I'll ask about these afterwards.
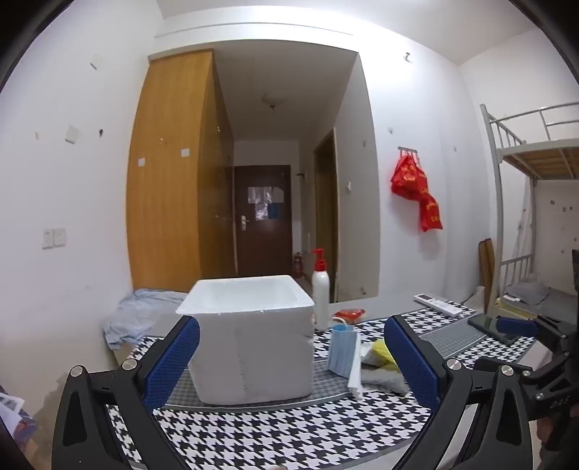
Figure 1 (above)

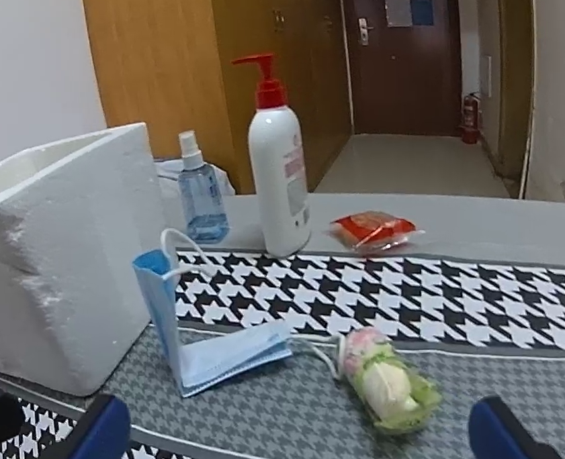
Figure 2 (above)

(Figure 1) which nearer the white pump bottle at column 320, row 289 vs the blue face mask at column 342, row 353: The blue face mask.
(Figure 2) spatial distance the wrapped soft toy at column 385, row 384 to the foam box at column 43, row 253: 0.22 m.
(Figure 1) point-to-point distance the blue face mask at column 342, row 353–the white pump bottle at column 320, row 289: 0.19 m.
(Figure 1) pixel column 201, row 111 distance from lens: 1.29 m.
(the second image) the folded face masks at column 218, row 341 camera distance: 0.29 m.
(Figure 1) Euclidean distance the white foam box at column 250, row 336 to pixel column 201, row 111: 1.64 m.
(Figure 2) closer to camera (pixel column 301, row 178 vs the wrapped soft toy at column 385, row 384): The wrapped soft toy at column 385, row 384.
